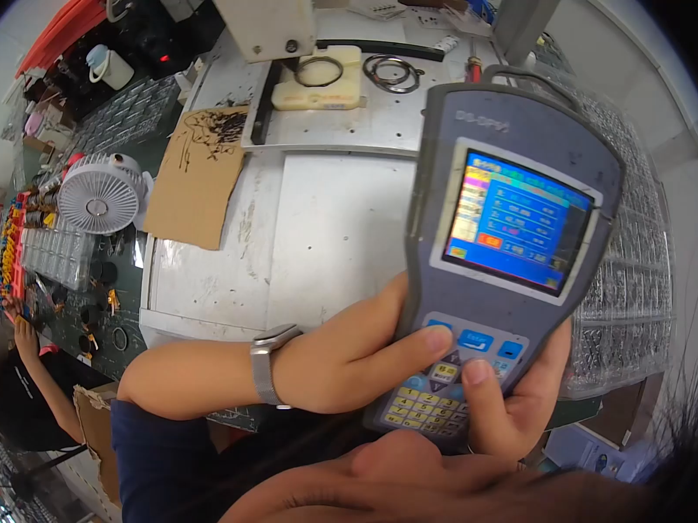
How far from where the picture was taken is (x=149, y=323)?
0.231m

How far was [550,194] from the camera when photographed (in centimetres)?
9.2

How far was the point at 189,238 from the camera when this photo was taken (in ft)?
0.783

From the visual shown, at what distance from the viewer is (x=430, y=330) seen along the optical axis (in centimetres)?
12.8

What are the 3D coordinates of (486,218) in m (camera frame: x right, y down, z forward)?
(0.062, -0.019, 0.107)

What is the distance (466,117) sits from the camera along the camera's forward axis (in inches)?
3.52

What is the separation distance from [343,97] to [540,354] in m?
0.239

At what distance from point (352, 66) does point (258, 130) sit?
0.367 feet

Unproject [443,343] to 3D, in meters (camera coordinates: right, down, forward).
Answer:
(0.049, 0.041, 0.126)

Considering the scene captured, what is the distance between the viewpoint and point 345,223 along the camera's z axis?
21.7 centimetres

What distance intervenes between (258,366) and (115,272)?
47.6 cm

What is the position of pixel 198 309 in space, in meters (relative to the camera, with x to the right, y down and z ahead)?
(-0.147, 0.046, 0.231)

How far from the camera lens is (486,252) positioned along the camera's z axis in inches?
4.42

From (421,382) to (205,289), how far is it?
0.209 metres

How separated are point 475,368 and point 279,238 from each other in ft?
0.569

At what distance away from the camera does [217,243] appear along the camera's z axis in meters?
0.237

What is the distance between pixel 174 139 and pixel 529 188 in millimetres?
346

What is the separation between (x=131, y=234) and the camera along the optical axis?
0.377 meters
